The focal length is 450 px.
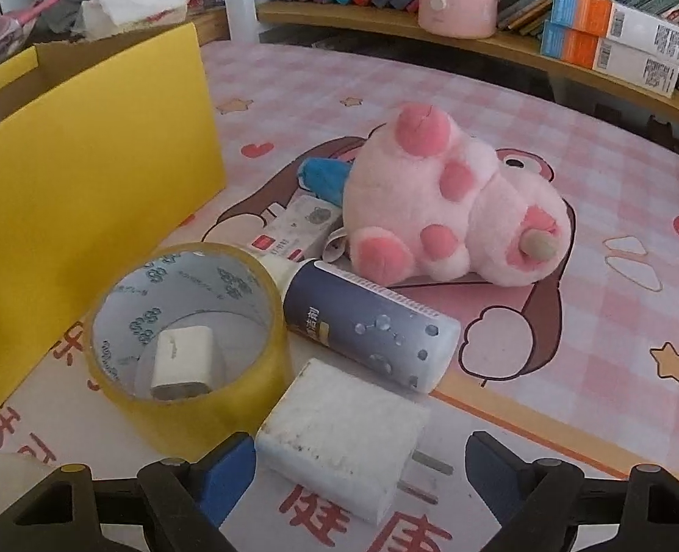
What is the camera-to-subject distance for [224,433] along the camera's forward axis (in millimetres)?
152

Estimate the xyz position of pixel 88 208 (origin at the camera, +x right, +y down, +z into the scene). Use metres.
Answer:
(-0.131, -0.039, 0.211)

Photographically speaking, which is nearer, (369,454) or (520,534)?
(520,534)

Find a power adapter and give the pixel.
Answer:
[343, 449]

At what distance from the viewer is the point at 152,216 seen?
10.04 inches

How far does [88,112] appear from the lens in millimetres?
190

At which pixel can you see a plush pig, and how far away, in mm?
[451, 211], 186 mm

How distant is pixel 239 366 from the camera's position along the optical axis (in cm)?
19.5

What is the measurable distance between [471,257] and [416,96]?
0.261 m

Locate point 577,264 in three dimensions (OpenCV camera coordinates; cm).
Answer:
(13.5, -1.0, 23.6)

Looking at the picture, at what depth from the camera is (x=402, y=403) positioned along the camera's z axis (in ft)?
0.507

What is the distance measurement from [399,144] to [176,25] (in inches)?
6.02

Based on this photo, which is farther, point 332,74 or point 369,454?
point 332,74

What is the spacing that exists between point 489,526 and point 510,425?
0.147 ft

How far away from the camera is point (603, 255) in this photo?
241mm

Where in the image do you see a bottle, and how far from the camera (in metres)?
(373,334), 0.175 metres

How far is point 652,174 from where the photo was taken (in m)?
0.310

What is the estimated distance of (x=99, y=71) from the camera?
18.5 centimetres

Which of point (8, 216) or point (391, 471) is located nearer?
point (391, 471)

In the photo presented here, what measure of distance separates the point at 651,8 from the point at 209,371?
52.4 centimetres
